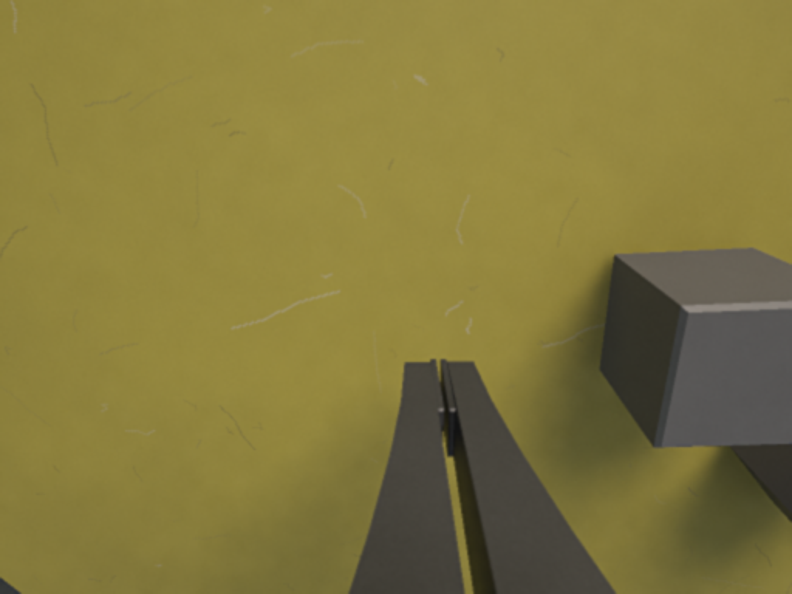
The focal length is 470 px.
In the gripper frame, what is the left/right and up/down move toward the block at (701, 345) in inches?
right 2.1 inches, up 0.8 inches
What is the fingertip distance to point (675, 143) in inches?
3.3 inches
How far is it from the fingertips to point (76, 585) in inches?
7.2 inches
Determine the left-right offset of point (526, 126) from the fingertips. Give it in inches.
right 0.9 inches
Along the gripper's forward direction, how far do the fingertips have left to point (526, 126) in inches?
1.0 inches
